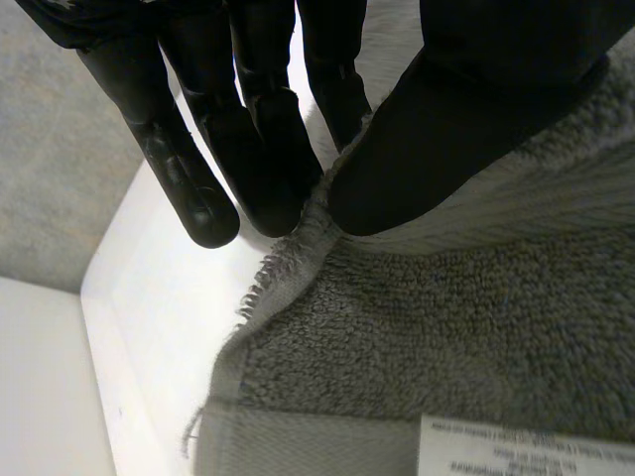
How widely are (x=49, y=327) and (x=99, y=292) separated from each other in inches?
2.77

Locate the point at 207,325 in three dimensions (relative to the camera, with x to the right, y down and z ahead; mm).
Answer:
(-85, 65, 298)

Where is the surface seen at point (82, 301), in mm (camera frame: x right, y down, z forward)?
(-344, 89, 564)

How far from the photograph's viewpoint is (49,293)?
0.556 m

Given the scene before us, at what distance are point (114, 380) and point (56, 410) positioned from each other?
0.172 feet

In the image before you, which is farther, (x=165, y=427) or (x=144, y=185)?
(x=144, y=185)

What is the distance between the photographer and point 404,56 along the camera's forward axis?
0.231 metres

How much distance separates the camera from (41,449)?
317 mm

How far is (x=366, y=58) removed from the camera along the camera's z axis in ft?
0.809

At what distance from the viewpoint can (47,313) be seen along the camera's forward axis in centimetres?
50.3

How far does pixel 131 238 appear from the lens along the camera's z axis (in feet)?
1.645

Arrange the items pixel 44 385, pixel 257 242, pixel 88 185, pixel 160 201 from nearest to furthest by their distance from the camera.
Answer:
1. pixel 257 242
2. pixel 44 385
3. pixel 160 201
4. pixel 88 185

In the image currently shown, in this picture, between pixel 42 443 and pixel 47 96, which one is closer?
pixel 42 443

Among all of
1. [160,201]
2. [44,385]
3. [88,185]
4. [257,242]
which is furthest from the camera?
[88,185]

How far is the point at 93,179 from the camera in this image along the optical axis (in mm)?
569

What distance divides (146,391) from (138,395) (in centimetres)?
1.5

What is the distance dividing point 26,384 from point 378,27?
44.0cm

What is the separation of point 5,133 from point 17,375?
12.32 inches

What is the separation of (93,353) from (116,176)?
26.6cm

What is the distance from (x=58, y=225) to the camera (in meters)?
0.564

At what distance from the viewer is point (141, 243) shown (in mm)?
471

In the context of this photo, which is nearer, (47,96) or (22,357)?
(22,357)

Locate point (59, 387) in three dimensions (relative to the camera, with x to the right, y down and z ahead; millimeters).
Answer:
(-263, 148, 391)
